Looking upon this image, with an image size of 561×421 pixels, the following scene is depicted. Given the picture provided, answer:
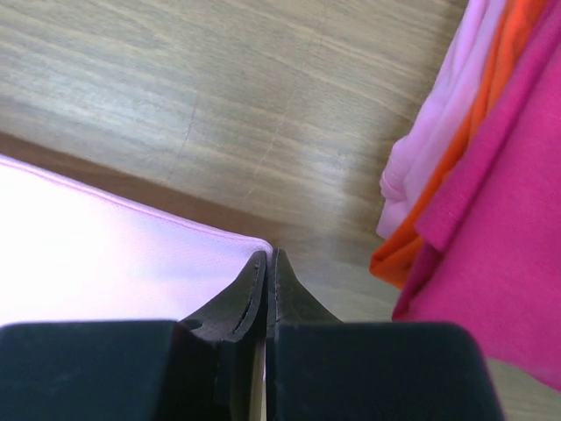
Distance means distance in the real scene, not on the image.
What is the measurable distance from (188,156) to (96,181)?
5.6 centimetres

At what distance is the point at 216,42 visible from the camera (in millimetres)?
189

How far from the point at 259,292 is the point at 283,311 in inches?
0.67

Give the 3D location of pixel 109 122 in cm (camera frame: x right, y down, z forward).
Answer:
(-9.8, -5.2, 19.5)

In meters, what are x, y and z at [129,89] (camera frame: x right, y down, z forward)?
(-0.086, -0.069, 0.193)

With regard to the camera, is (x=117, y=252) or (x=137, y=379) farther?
(x=117, y=252)

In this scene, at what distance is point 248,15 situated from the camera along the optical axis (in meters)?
0.187

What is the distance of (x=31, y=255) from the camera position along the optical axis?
0.198m

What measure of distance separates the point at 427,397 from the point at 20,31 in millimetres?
250

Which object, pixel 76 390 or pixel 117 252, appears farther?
pixel 117 252

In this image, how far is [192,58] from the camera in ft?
0.625

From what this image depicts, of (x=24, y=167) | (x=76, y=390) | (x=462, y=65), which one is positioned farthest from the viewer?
(x=24, y=167)

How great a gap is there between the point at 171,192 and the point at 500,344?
175 millimetres

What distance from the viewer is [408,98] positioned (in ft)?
0.641

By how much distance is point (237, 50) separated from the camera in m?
0.190

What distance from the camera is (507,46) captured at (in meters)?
0.138

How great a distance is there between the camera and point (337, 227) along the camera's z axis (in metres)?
0.207

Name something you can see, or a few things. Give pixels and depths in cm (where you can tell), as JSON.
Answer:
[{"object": "magenta tee", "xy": [500, 219], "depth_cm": 11.6}, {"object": "orange tee", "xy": [447, 175]}, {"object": "salmon tee", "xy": [429, 123], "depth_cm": 16.9}]
